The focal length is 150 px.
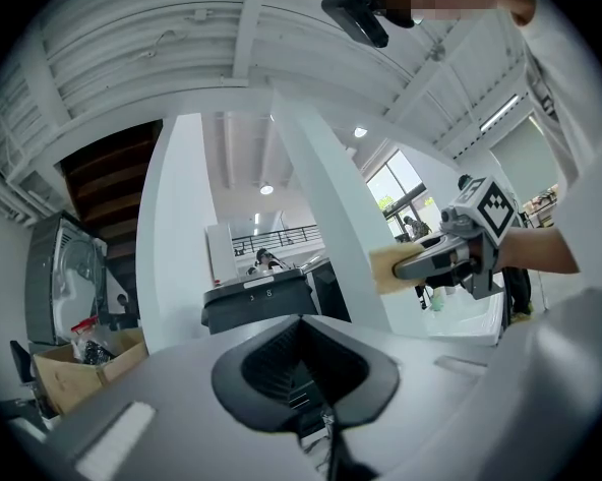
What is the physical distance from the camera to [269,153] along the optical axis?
15.080 ft

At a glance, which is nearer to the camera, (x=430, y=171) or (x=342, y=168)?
(x=342, y=168)

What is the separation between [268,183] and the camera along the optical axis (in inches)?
225.31

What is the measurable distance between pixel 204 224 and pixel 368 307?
205.1cm

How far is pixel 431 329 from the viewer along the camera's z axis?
0.575 meters

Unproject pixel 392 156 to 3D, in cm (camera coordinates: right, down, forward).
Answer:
(375.1, -351.6, 536.9)

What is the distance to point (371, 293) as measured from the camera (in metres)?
0.517

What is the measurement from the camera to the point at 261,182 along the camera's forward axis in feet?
18.382

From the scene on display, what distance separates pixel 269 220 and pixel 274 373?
633.8 cm

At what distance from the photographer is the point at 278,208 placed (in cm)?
622.8

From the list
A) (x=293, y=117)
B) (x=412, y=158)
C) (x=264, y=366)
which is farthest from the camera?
(x=412, y=158)

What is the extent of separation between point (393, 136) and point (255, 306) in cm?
250.3

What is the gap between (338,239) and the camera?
65.6 cm

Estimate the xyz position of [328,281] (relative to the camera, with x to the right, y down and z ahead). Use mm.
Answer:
(186, 271, 995)

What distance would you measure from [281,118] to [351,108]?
37.32 inches

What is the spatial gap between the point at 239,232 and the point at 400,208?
6537 mm

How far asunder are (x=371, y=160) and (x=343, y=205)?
657.0 centimetres

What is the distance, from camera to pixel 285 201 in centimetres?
627.1

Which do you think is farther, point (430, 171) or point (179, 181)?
point (430, 171)

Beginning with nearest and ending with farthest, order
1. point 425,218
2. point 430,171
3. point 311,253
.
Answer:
point 430,171, point 425,218, point 311,253

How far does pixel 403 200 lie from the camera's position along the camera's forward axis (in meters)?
5.314

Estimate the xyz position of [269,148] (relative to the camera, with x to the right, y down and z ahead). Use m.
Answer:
(-0.988, -2.925, 4.456)

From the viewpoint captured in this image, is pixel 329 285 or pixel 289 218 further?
pixel 289 218
